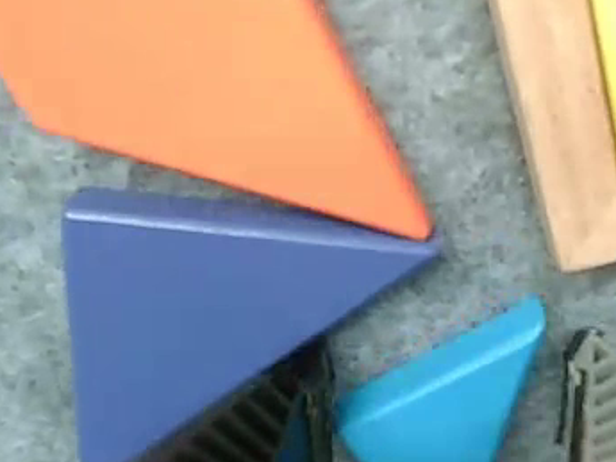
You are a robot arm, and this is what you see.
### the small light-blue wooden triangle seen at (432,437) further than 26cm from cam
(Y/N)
N

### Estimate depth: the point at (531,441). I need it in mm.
It's 124mm away.

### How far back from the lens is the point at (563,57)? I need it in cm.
It's 8.9cm away.

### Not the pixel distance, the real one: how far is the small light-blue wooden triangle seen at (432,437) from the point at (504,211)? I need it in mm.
About 34mm apart.

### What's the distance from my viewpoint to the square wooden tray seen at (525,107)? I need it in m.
Maybe 0.092m.

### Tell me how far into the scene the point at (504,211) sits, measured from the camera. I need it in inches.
The camera is 4.2in from the point at (504,211).

